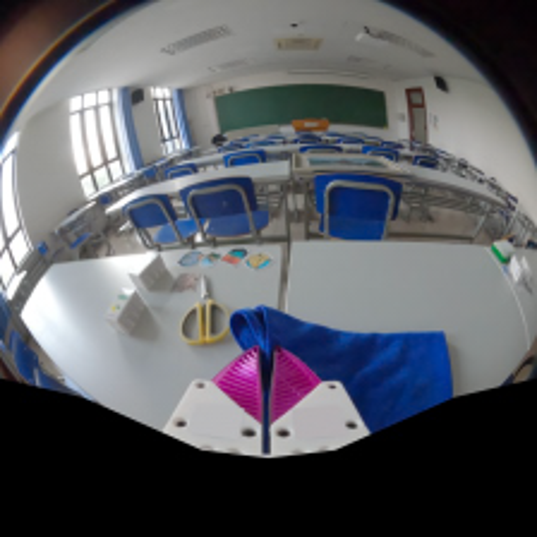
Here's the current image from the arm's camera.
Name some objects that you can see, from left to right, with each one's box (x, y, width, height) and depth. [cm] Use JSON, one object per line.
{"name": "white box", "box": [105, 288, 41, 45], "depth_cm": 29.9}
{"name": "blue chair", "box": [122, 194, 75, 58], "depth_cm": 101.2}
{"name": "blue chair", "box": [165, 163, 34, 17], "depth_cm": 163.5}
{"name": "blue curtain", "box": [173, 89, 19, 60], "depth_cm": 499.3}
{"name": "yellow-handled scissors", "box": [180, 276, 50, 69], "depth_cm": 29.9}
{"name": "blue chair", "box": [180, 177, 88, 68], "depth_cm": 99.4}
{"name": "colorful sticker", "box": [180, 252, 24, 14], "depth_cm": 45.6}
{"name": "green chalkboard", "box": [216, 84, 172, 48], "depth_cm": 493.1}
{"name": "colorful sticker", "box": [221, 249, 26, 17], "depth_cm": 43.6}
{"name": "blue chair", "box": [223, 149, 43, 19], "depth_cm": 167.1}
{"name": "colorful sticker", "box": [245, 252, 28, 16], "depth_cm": 41.8}
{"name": "blue chair", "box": [314, 173, 89, 67], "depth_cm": 82.4}
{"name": "blue chair", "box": [362, 146, 38, 15], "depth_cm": 144.7}
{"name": "blue chair", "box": [412, 156, 27, 12], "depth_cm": 138.4}

